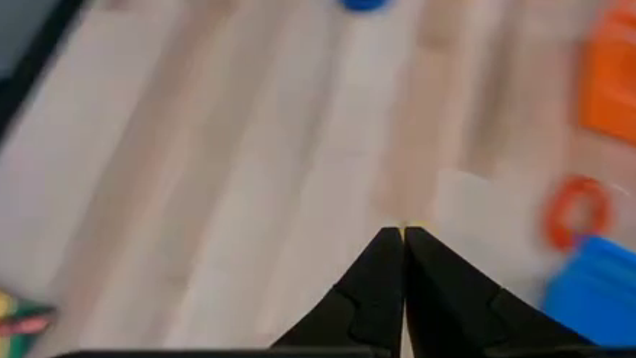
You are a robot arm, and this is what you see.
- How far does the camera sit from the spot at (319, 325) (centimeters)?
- Looks like 6.4cm.
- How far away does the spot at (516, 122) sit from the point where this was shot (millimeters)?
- Somewhere near 342mm.
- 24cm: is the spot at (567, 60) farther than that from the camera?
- yes
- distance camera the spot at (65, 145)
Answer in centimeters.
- Close to 31.9cm.
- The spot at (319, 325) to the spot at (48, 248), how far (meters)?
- Roughly 0.283m in a straight line.
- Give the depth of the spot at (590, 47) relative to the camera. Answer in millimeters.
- Close to 368mm.
